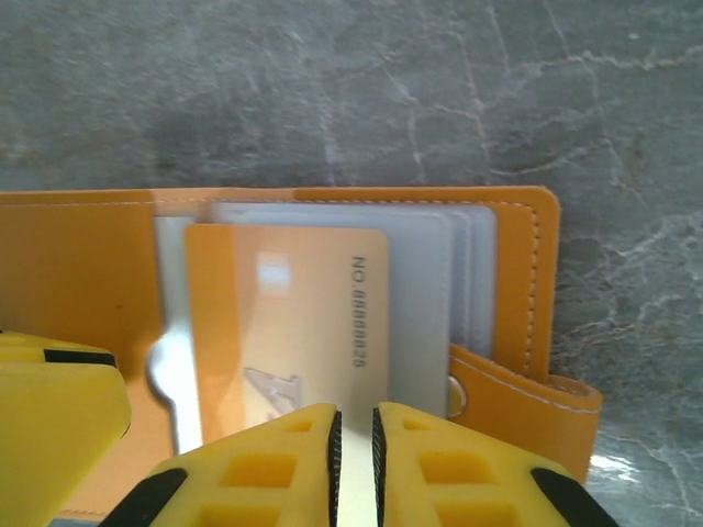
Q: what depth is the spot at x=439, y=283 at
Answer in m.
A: roughly 0.09 metres
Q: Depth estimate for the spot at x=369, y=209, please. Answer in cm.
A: roughly 9 centimetres
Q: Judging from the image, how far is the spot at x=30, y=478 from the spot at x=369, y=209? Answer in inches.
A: roughly 3 inches
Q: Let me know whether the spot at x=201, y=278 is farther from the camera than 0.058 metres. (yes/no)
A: yes
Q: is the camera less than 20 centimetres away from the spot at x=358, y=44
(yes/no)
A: yes
